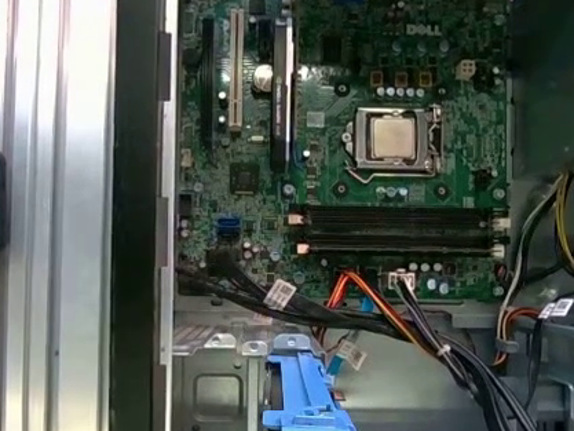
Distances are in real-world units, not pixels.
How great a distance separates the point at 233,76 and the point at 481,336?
26.8cm

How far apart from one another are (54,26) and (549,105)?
0.367 meters

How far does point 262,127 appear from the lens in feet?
1.334

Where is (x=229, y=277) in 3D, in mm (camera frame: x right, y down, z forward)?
(-37, 40, 345)

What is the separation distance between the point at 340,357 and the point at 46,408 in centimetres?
22.7

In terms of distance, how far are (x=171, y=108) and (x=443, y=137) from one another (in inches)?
9.12

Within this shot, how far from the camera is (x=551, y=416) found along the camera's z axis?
401 millimetres

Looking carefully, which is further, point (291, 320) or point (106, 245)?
point (106, 245)

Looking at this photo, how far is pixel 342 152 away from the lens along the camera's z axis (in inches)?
16.11

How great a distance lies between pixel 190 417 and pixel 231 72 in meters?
0.257

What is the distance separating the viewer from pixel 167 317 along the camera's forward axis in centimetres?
24.5

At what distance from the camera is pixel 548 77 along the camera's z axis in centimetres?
37.9

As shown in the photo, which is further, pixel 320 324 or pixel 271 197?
pixel 271 197

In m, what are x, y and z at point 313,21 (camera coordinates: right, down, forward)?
(0.019, -0.144, 0.419)

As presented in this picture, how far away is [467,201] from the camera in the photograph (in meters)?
0.410

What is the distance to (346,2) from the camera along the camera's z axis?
42.1 cm

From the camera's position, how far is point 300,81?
41.4 centimetres

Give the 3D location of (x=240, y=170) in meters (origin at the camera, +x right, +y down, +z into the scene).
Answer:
(-0.034, -0.033, 0.402)

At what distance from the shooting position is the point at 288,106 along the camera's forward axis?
0.341 m

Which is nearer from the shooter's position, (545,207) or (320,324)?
(320,324)

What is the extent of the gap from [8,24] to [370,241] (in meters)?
0.322
